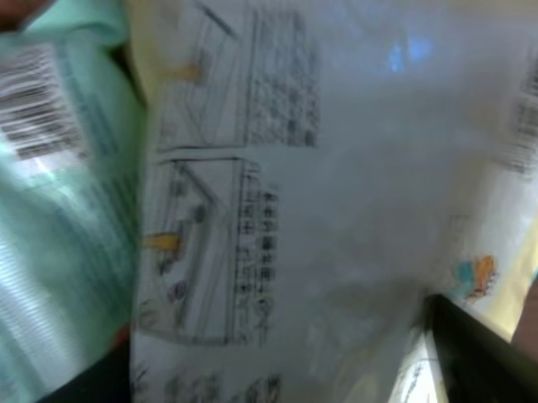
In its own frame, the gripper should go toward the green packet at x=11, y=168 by 6.6 cm to the left and 4.3 cm up.
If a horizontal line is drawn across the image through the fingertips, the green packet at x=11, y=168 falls above it.
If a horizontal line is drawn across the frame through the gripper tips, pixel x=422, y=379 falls below it.
